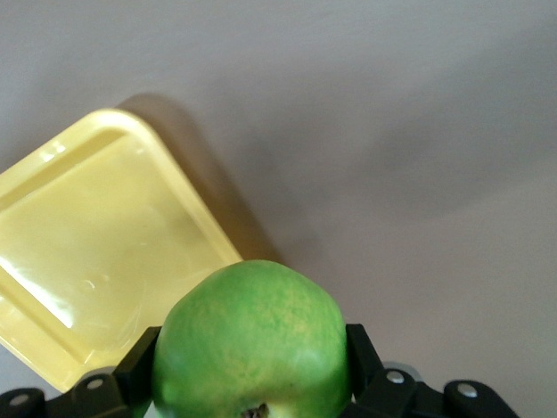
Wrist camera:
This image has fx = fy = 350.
| point (460,102) z-depth (cm) | 22.8 |
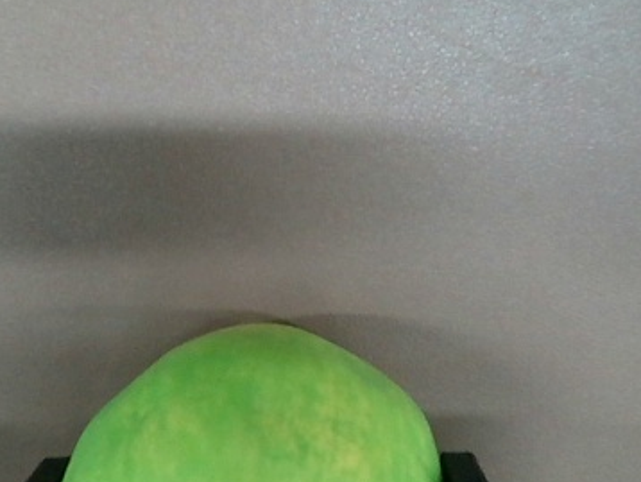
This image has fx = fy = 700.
| point (455,291) z-depth (cm) | 16.5 |
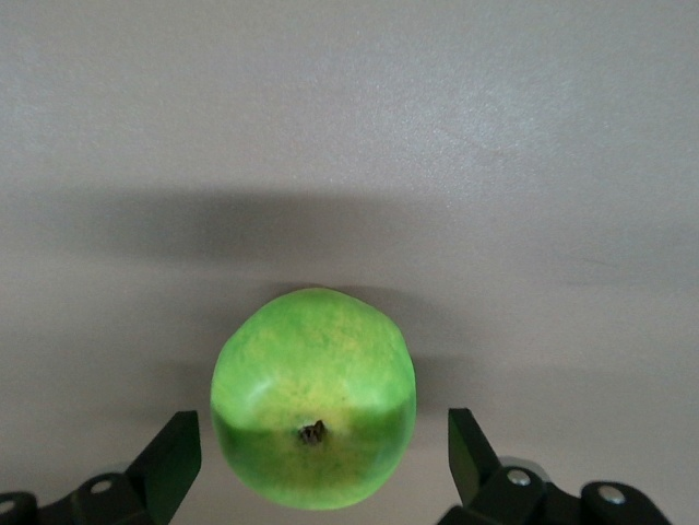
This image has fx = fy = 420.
| point (205,161) z-depth (cm) | 18.2 |
